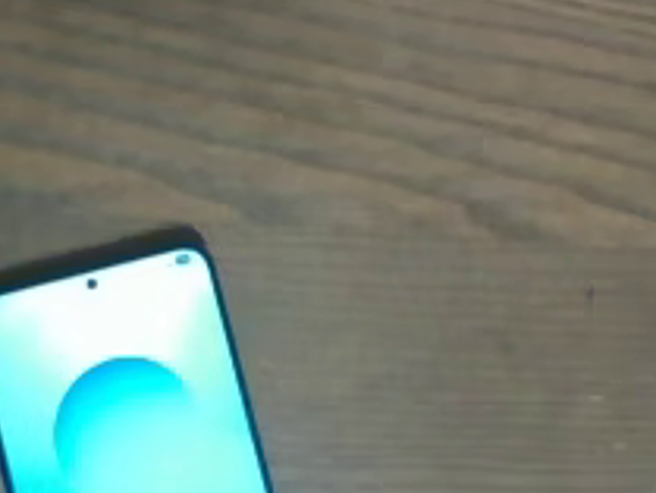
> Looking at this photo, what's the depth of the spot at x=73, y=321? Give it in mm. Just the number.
293
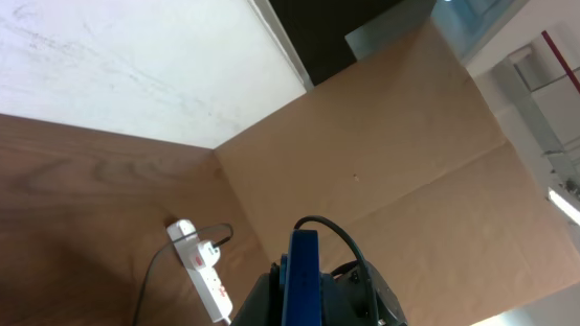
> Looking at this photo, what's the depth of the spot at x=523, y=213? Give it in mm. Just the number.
864
